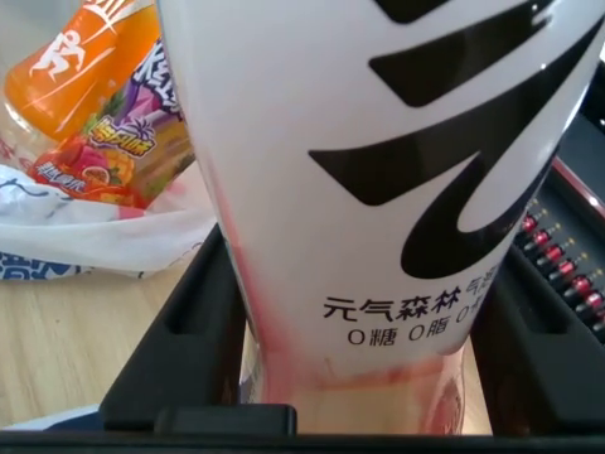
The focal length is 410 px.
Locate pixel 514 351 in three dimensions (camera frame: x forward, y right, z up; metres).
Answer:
(0.077, 0.041, -0.024)

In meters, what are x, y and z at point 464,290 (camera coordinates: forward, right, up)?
(0.073, 0.029, -0.012)

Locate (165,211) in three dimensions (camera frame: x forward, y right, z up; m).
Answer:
(0.297, -0.096, 0.011)

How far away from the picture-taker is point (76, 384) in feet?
0.685

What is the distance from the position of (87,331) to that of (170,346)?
0.188 m

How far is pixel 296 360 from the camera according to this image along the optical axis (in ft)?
0.281

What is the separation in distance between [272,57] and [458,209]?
0.033m

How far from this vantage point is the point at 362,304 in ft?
0.232

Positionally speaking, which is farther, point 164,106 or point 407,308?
point 164,106

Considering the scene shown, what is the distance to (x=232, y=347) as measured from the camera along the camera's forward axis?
8.6cm

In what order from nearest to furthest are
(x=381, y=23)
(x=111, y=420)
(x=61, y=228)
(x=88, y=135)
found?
(x=381, y=23) → (x=111, y=420) → (x=61, y=228) → (x=88, y=135)

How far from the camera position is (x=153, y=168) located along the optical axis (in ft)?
0.840

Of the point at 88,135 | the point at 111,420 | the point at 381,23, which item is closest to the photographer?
the point at 381,23

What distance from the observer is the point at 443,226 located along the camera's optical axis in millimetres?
61

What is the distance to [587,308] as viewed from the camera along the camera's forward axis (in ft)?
5.352

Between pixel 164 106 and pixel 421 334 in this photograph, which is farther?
pixel 164 106

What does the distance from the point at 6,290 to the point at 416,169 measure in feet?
0.757

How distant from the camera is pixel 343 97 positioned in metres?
0.048

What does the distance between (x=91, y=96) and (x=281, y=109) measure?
0.285 metres

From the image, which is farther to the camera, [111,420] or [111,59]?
[111,59]

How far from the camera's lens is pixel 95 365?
8.82 inches

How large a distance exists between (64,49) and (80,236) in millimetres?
142

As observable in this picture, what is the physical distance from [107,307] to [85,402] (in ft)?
0.214
